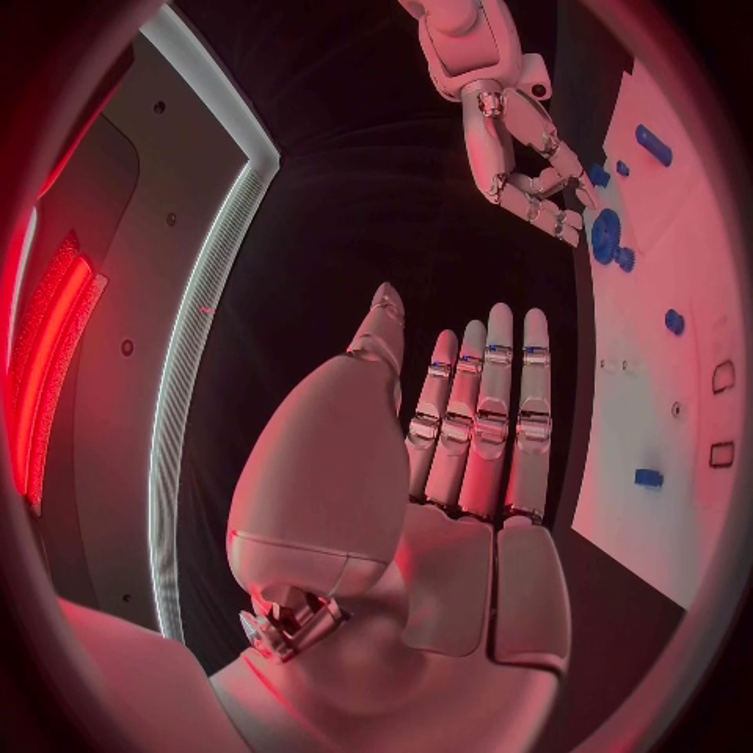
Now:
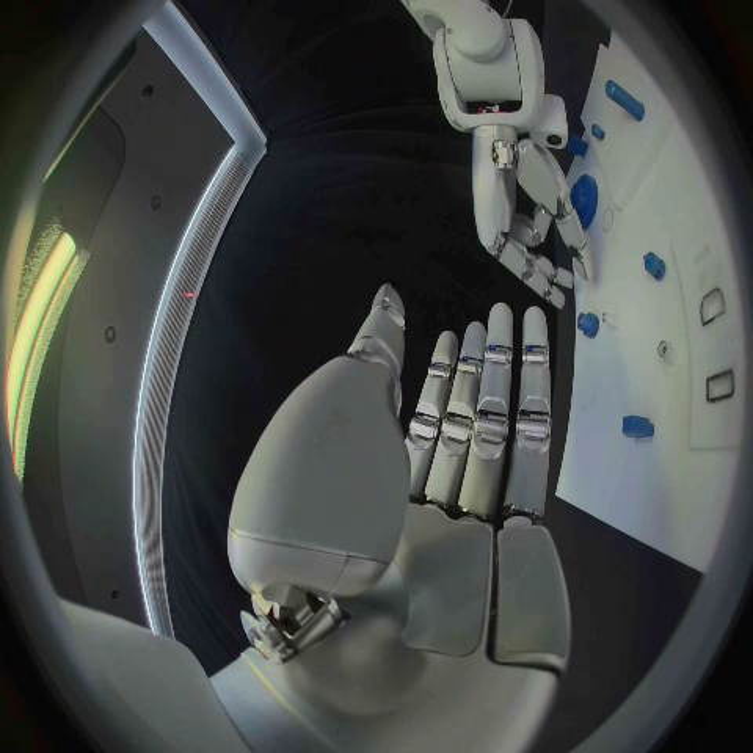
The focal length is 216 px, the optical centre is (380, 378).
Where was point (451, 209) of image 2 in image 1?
[467, 228]
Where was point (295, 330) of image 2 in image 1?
[313, 350]
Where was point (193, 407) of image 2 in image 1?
[210, 421]
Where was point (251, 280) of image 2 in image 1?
[268, 297]
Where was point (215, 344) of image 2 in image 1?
[232, 360]
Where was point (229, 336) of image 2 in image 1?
[246, 353]
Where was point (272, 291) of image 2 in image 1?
[289, 309]
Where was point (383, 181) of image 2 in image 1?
[399, 199]
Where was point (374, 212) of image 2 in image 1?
[390, 231]
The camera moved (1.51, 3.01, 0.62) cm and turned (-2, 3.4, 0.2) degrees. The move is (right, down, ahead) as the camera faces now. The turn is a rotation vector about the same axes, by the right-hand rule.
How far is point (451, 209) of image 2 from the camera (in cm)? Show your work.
In image 1: (467, 228)
Lens distortion: too large to triangulate
Depth by eye ≈ 62.4 cm
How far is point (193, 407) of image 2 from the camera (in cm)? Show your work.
In image 1: (210, 421)
Lens distortion: too large to triangulate
Depth by eye ≈ 77.2 cm
